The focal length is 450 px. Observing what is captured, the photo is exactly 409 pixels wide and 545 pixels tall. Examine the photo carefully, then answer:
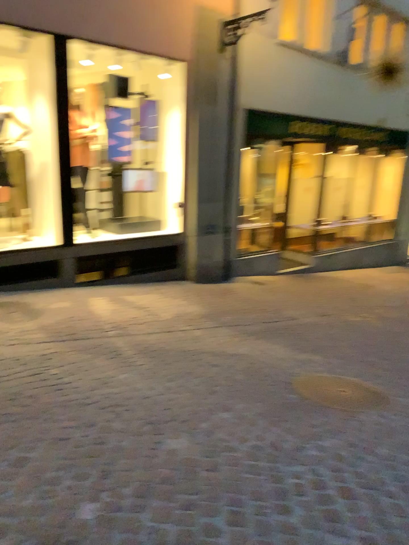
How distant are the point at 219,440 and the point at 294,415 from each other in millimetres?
627

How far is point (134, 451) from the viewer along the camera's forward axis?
2.25 metres

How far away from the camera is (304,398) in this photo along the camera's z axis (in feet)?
10.2

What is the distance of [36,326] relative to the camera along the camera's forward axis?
414 centimetres

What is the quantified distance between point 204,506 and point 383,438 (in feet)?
4.15

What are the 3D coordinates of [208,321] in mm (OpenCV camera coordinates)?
(56, 600, 4926)

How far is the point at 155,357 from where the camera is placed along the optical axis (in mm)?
3646

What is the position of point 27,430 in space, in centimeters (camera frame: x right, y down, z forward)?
(-92, 86, 236)

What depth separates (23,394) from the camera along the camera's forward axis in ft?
9.06

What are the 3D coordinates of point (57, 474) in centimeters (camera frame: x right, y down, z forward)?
(-65, 93, 201)

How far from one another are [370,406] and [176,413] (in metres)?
1.35

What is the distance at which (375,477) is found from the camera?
7.25 ft

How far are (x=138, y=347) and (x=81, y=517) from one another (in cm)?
214

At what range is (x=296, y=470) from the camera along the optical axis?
220 centimetres

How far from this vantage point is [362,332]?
4938 millimetres

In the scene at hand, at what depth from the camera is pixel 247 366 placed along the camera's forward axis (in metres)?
3.67

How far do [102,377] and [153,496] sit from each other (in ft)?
4.40
